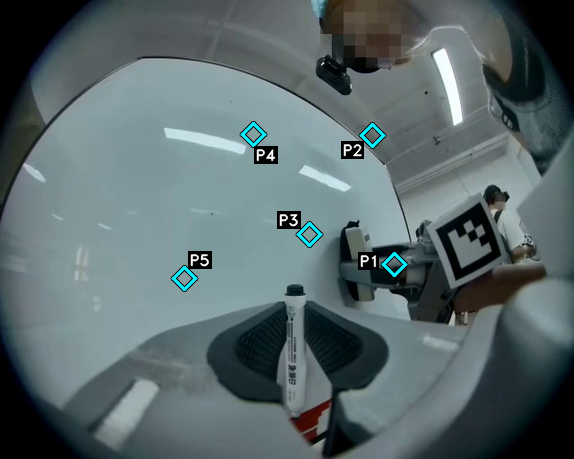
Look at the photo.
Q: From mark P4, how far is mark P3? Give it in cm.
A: 18.3 centimetres.
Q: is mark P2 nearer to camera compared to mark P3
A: No.
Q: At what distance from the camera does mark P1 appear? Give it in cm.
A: 12.7 centimetres.
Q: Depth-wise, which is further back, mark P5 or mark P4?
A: Mark P4.
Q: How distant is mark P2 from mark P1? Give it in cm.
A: 211.1 centimetres.
